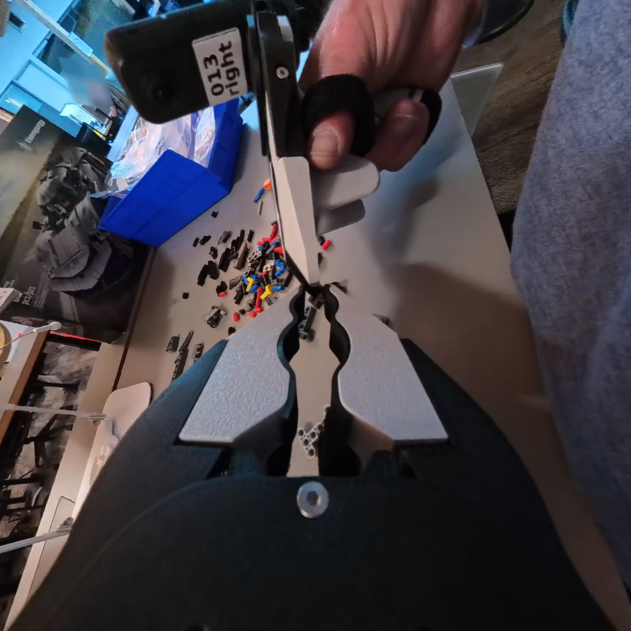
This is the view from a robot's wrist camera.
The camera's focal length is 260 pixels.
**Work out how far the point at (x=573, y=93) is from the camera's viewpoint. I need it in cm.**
10

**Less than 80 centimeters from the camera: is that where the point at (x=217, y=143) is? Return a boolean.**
true

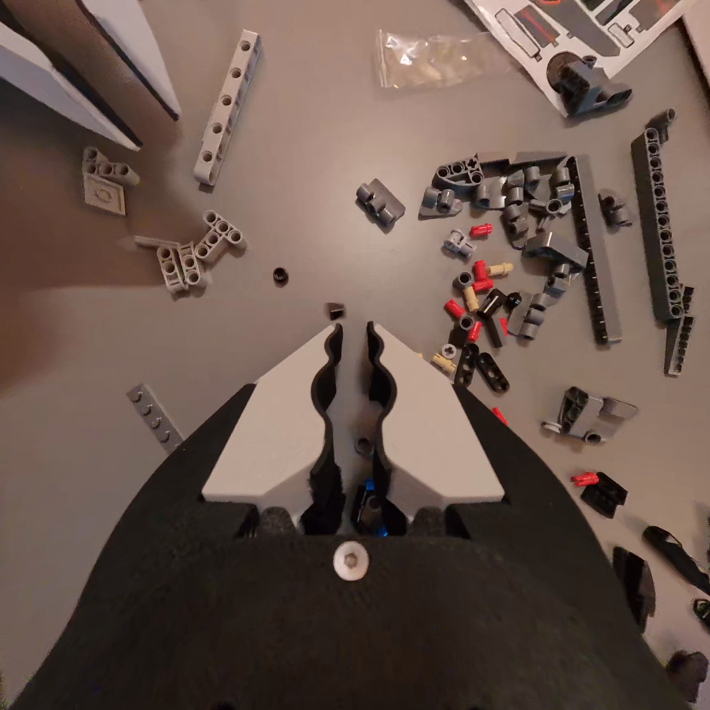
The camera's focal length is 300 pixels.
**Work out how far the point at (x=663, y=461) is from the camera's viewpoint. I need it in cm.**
15

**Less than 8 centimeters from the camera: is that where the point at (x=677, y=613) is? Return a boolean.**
false

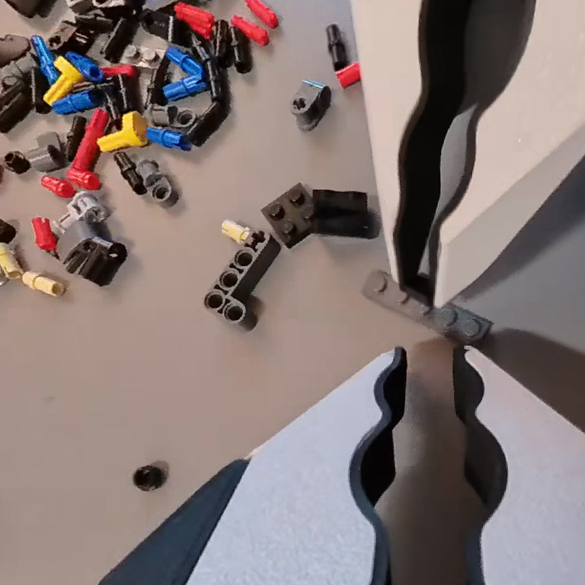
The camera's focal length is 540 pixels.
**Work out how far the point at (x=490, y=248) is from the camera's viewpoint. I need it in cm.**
13

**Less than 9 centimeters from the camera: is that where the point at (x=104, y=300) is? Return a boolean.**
false

